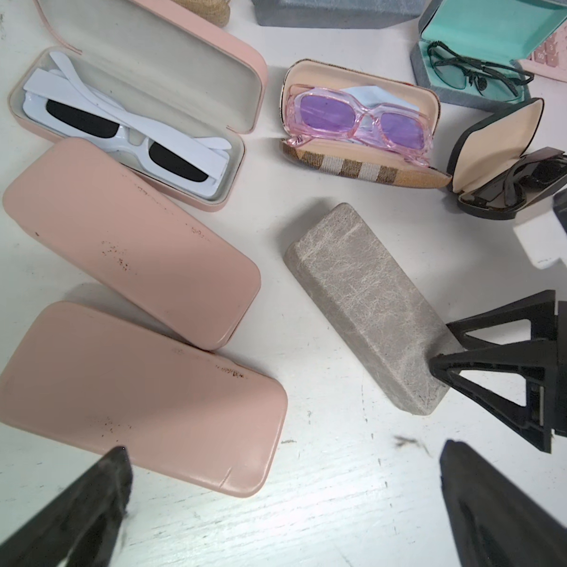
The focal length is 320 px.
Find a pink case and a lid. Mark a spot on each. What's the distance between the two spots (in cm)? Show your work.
Pink case: at (80, 203), depth ≈ 21.2 cm
Lid: at (458, 22), depth ≈ 35.9 cm
Difference in the image plane ≈ 40.0 cm
Depth difference = 35.9 − 21.2 = 14.7 cm
Total distance = √(difference in the image plane² + depth difference²) = √(40.0² + 14.7²) = 42.6 cm
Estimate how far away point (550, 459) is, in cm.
29.6
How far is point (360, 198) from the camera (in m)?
0.306
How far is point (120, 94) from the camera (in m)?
0.244
